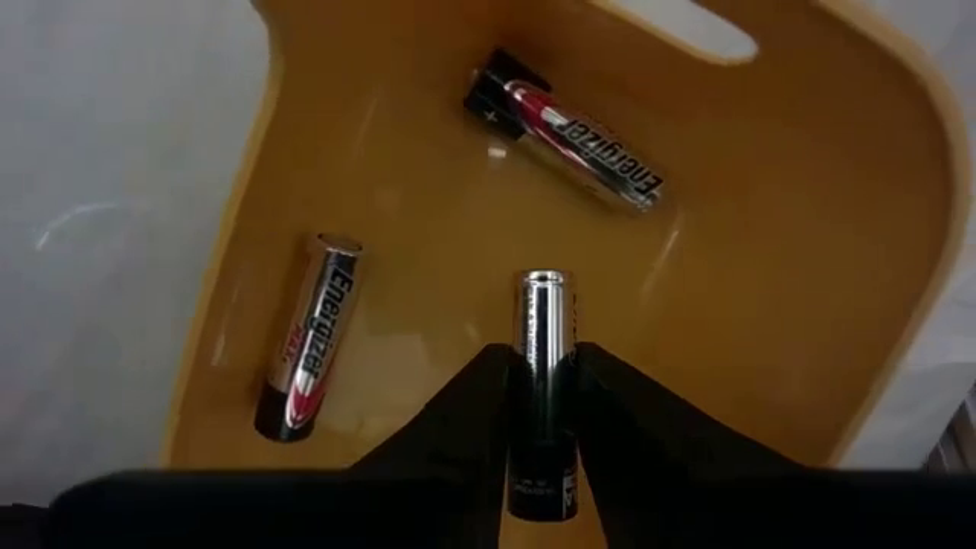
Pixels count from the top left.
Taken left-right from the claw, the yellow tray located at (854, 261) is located 5.6 centimeters to the right.
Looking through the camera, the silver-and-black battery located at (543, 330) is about 9.4 centimeters away.
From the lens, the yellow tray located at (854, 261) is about 8.8 centimeters away.
